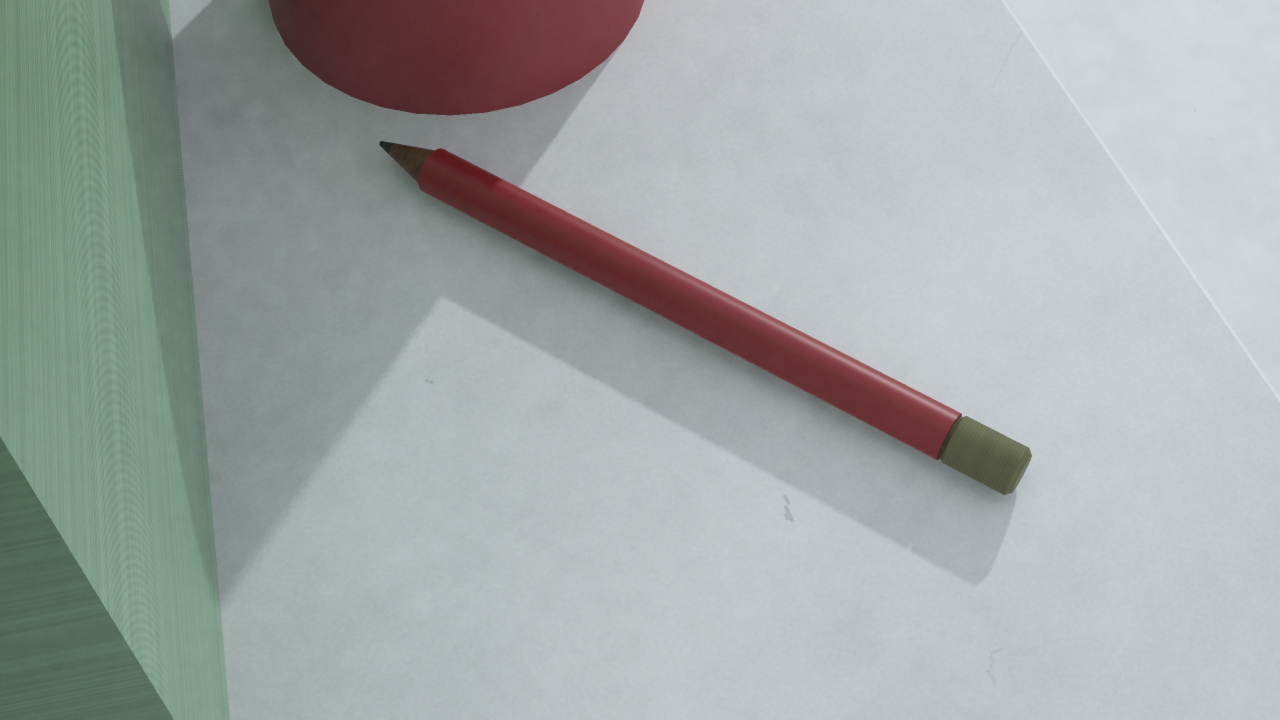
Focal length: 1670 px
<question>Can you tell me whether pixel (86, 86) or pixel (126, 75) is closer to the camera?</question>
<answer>pixel (86, 86)</answer>
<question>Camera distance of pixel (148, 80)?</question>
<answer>13 inches</answer>
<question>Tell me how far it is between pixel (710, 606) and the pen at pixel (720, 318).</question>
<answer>2 inches</answer>
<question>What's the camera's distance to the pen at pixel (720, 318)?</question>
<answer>12 inches</answer>
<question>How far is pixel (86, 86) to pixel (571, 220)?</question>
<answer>4 inches</answer>
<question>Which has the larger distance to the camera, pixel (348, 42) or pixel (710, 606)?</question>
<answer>pixel (348, 42)</answer>
